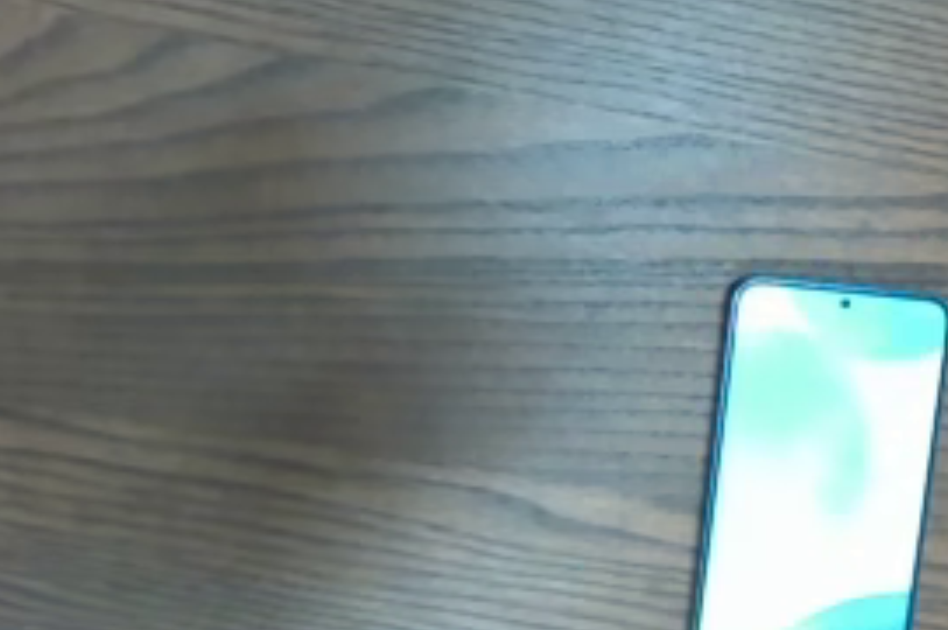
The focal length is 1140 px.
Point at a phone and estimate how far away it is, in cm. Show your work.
Pixel: (837, 351)
Endpoints: (708, 506), (920, 531)
Size in the image = √((920 - 708)² + (531 - 506)²) = 213 px
Actual size ≈ 7.3 cm
Depth = focal length × actual size / size in the image = 1140 × 7.3 / 213 = 39.1 cm
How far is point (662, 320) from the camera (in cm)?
37.3
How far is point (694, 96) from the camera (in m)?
0.37
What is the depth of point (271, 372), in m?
0.36
